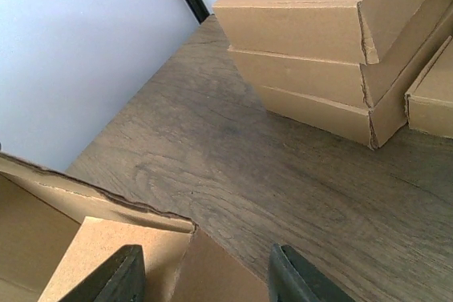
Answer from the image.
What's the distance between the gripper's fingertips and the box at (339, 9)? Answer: around 9.6 inches
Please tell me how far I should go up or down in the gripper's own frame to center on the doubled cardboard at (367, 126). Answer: 1.9 inches down
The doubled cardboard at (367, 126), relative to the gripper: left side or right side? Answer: right
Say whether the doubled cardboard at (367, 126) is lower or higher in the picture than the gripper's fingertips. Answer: higher
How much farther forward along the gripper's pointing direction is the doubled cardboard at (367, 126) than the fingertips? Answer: around 9.7 inches
